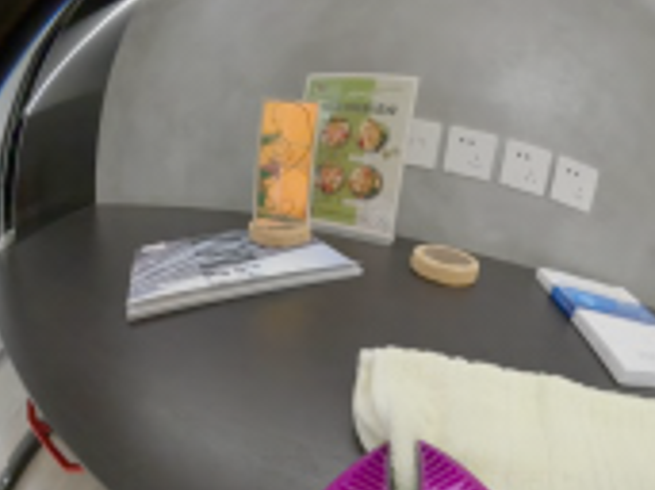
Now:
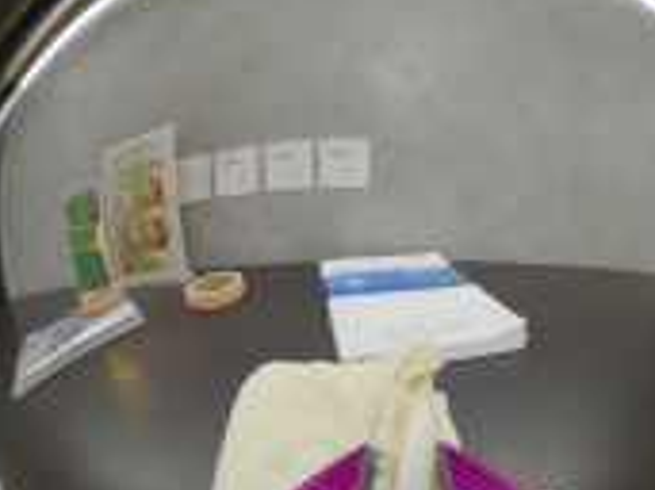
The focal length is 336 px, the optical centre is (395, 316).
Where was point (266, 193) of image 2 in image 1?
[496, 184]
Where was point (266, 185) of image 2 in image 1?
[498, 177]
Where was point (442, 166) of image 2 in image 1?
[644, 215]
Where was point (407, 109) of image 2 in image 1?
[630, 155]
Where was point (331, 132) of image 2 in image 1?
[568, 151]
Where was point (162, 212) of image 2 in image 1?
[380, 163]
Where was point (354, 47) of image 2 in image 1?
[596, 81]
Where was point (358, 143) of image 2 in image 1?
[590, 171]
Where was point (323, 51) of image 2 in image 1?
[571, 73]
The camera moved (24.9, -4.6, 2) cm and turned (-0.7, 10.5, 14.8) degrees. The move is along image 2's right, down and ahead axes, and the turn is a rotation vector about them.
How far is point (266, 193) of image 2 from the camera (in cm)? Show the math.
In image 1: (496, 184)
Lens distortion: too large to triangulate
Depth ≈ 55.5 cm
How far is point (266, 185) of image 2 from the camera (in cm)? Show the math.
In image 1: (498, 177)
Lens distortion: too large to triangulate
Depth ≈ 54.8 cm
